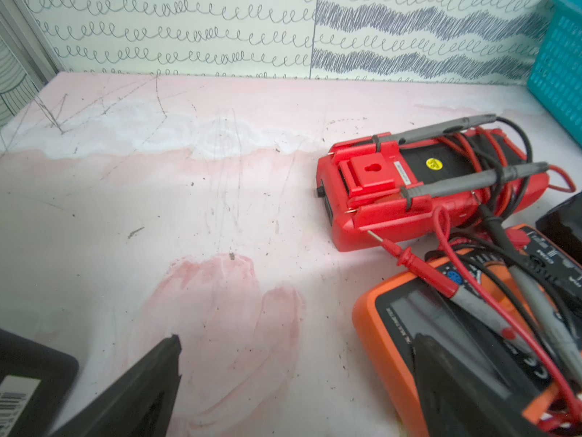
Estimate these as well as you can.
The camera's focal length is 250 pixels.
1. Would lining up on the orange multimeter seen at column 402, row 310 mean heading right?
Yes
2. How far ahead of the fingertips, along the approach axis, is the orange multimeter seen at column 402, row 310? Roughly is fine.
0.03 metres
